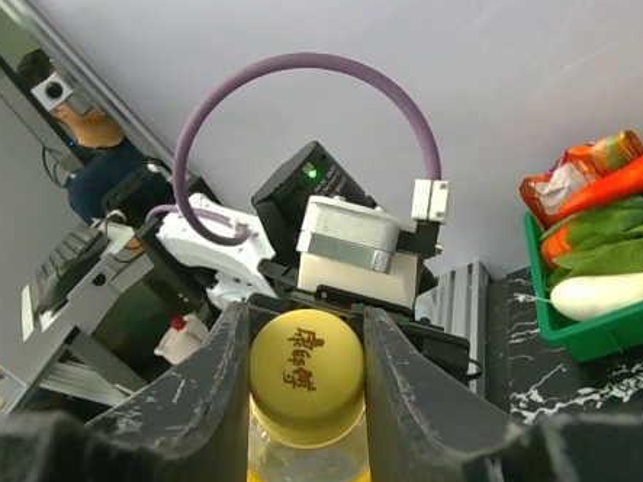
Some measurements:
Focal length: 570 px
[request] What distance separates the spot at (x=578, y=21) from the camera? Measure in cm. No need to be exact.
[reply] approximately 63 cm
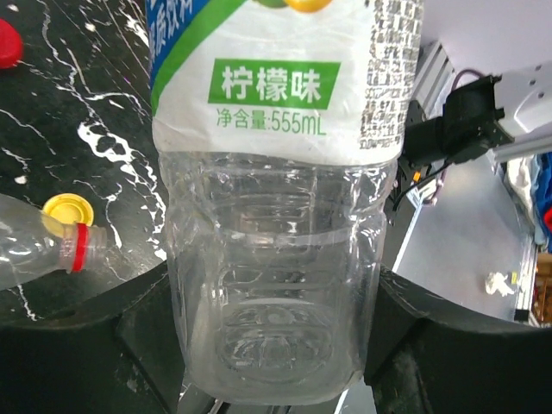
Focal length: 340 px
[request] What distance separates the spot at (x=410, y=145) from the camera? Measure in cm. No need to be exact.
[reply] approximately 49 cm
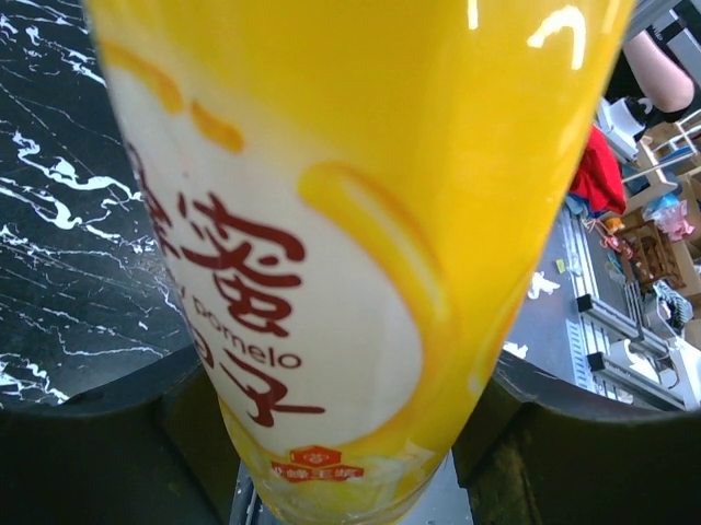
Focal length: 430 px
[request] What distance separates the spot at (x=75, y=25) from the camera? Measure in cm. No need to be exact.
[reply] approximately 43 cm
